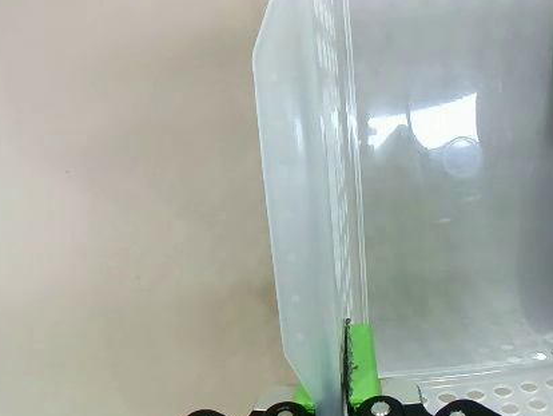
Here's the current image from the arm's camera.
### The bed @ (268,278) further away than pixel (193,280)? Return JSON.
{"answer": null}

### How far from the camera would you say pixel (27,171) is in centimeters? A rough figure will do. Return JSON.
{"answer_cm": 19}

### Find the distance between pixel (405,31) and pixel (222,123). Use centimeters. A rough figure will do. Return JSON.
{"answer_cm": 7}

